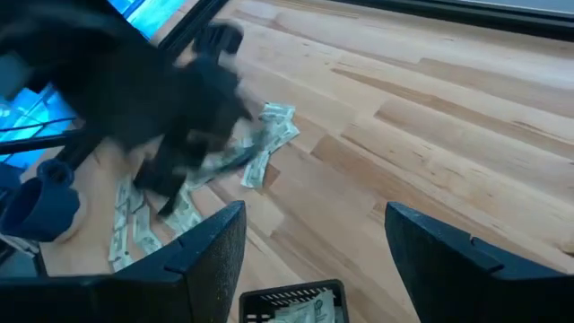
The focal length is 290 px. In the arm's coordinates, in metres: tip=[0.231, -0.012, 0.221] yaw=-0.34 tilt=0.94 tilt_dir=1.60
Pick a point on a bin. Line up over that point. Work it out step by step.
Bin: pixel (291, 294)
Going straight down, the gripper lands at: (408, 280)
Error right in the picture ≈ -0.110 m
Error up in the picture ≈ -0.012 m
Picture right, in the arm's axes = (cos(yaw), sin(yaw)) = (cos(-0.34), sin(-0.34)) = (0.943, -0.333)
Picture up, in the arm's axes = (-sin(yaw), cos(yaw)) = (0.333, 0.943)
Move = error right * picture right + error up * picture up = -0.110 * (0.943, -0.333) + (-0.012) * (0.333, 0.943) = (-0.108, 0.025) m
New position = tip + move = (0.231, -0.012) + (-0.108, 0.025) = (0.123, 0.013) m
Length of the move = sqrt((-0.108)^2 + 0.025^2) = 0.111 m
Already lined up (within 0.02 m)? 0.111 >= 0.02, so no
